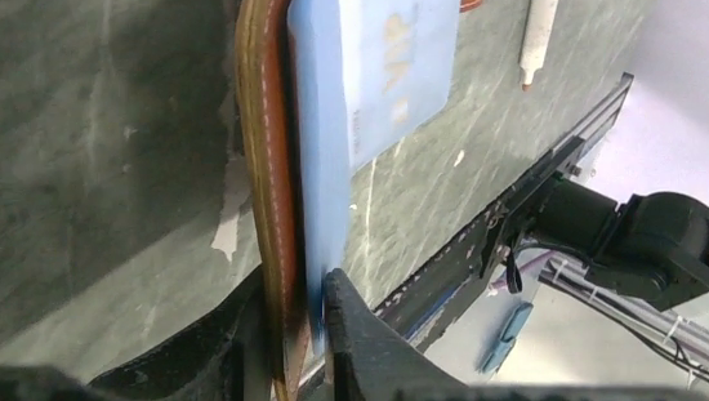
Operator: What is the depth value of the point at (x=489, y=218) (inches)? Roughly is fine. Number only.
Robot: 17
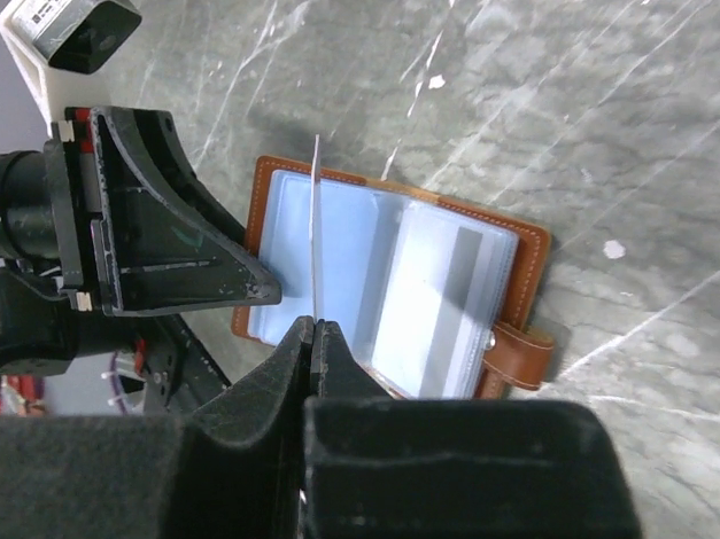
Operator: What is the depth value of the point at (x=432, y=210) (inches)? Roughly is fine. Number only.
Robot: 9
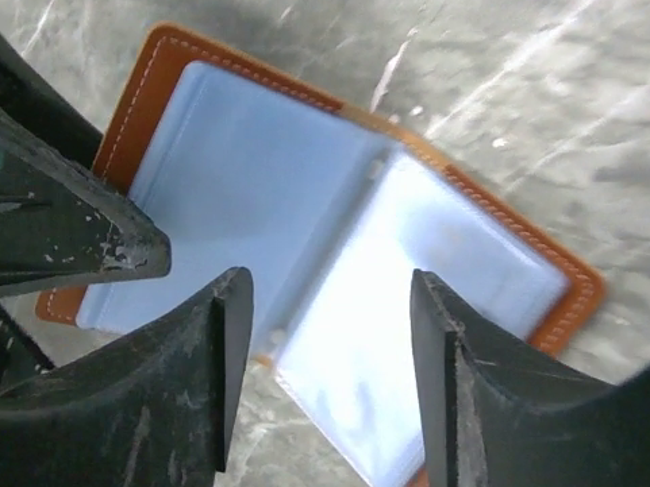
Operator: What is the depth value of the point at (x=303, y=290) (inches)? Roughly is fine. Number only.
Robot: 8
